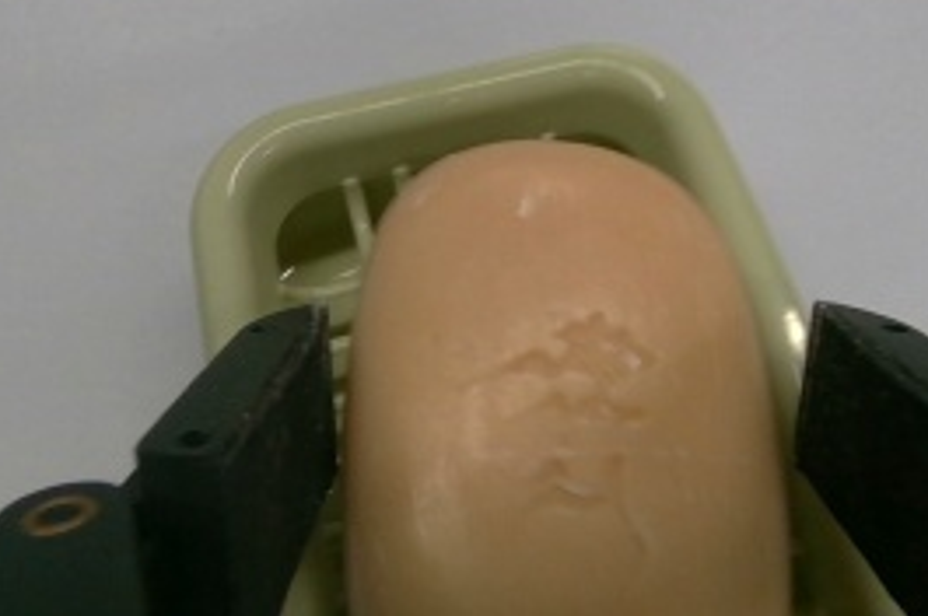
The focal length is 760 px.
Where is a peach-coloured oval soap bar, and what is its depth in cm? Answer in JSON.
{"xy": [572, 600], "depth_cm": 7.2}
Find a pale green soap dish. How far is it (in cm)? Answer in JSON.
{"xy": [309, 173], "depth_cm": 12.5}
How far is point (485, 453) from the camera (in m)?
0.076
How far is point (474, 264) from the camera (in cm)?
8.5
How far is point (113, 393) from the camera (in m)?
0.139
